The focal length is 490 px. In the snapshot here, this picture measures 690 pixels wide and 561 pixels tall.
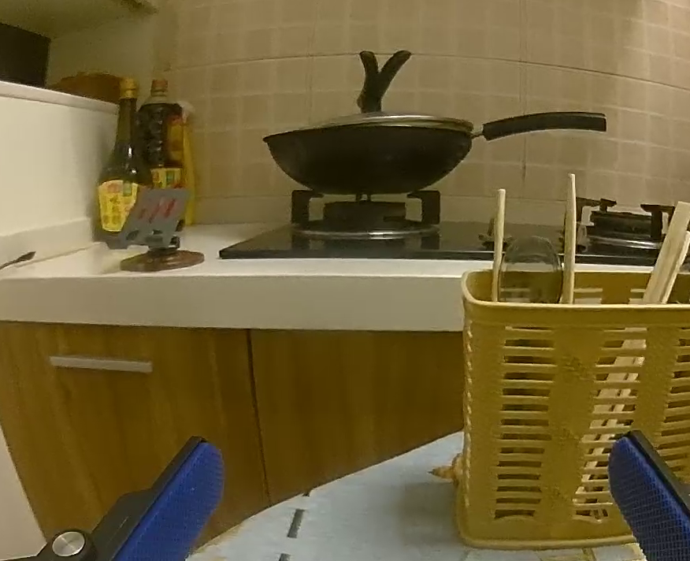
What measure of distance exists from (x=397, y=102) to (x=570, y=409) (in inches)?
33.59

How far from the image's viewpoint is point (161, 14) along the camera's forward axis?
941 mm

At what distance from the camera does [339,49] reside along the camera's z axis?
93.2 cm

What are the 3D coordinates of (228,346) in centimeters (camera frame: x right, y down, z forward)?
(-11.3, 6.2, 45.4)

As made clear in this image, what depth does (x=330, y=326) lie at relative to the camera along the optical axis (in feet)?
1.401

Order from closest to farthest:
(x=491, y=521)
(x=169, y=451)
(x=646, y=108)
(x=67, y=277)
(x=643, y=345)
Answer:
(x=643, y=345) < (x=491, y=521) < (x=67, y=277) < (x=169, y=451) < (x=646, y=108)

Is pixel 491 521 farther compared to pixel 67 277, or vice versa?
pixel 67 277

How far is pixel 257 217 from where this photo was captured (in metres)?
1.015

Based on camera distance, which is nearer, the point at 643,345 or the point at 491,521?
the point at 643,345

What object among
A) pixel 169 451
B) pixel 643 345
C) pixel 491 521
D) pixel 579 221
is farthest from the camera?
pixel 579 221

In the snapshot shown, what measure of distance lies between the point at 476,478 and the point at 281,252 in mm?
347

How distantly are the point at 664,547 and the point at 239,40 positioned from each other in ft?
3.574

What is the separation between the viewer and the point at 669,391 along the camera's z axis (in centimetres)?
19.0

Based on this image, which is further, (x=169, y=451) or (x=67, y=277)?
(x=169, y=451)

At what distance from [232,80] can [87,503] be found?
84.0cm

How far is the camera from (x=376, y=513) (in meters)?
0.274

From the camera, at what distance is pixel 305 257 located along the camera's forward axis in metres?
0.513

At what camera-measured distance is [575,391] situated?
7.91 inches

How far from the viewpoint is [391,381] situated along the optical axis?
0.445 meters

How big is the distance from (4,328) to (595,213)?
0.852 meters

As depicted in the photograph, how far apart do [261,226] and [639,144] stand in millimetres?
827

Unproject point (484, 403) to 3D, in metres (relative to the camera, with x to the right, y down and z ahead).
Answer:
(0.065, 0.058, 0.216)

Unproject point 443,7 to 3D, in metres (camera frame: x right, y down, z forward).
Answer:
(0.187, -0.578, 0.891)
